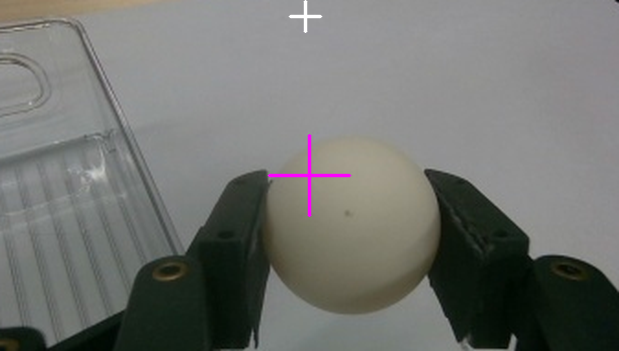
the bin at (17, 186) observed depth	20 cm
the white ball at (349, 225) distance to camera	7 cm
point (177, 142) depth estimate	24 cm
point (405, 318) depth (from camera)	20 cm
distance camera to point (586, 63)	37 cm
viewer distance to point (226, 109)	26 cm
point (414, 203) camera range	7 cm
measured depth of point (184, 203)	21 cm
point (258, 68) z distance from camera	29 cm
